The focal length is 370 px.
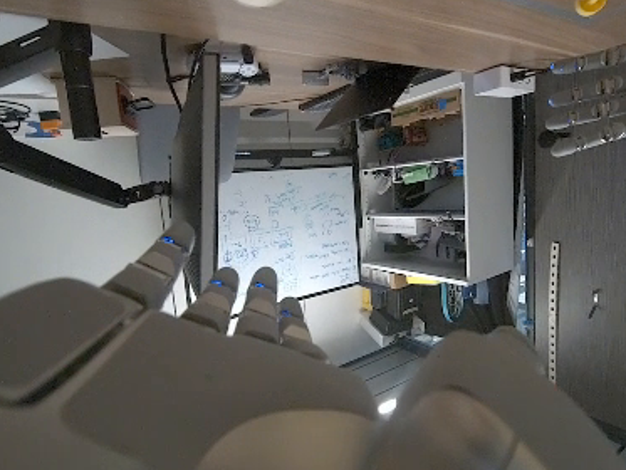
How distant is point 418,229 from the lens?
2343mm

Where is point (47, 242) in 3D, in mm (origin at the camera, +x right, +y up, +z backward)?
(-1279, -37, -1871)

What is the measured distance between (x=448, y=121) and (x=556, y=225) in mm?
807

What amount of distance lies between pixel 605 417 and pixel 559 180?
1220mm

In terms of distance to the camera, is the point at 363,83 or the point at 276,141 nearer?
the point at 363,83

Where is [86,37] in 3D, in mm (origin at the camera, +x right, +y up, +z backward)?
(-314, 253, -543)

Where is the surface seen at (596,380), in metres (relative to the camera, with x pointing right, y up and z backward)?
(1.551, -0.734, -1.931)

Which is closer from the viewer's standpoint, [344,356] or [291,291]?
[291,291]

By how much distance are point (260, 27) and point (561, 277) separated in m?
2.131

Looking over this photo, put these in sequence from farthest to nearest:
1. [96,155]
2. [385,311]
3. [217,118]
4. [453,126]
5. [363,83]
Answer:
[385,311] > [453,126] > [96,155] > [363,83] > [217,118]

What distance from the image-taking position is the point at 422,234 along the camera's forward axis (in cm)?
238.3

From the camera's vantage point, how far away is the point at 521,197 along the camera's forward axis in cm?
208.9

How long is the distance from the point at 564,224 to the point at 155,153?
6.747ft

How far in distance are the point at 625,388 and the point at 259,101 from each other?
219.2 centimetres

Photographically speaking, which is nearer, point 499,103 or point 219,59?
point 219,59

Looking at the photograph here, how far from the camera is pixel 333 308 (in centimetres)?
268.8

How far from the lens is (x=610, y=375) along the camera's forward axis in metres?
1.864

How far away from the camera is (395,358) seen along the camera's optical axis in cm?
285.4

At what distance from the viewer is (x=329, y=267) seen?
2394mm

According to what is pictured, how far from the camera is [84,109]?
1.773 ft

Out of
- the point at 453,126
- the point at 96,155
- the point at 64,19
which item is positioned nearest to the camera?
the point at 64,19

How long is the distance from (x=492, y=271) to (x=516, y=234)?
278 millimetres

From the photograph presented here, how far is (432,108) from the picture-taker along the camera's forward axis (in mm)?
1988
